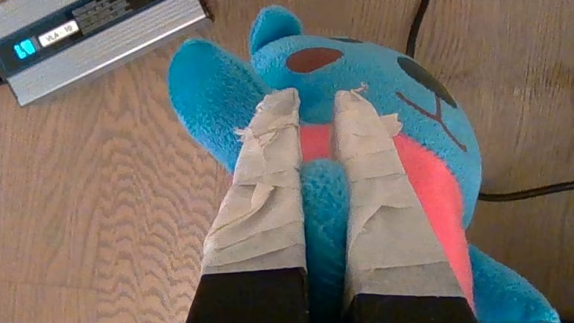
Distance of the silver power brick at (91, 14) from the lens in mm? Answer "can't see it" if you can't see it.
463 millimeters
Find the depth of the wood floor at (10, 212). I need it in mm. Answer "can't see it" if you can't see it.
558 millimeters
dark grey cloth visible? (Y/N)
N
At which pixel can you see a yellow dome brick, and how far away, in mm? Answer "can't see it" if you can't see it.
can't see it
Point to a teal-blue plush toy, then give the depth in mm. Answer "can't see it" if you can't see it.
(374, 79), 190 millimeters
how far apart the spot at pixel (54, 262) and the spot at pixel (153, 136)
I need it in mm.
200 millimeters
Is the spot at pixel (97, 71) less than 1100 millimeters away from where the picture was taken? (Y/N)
Y
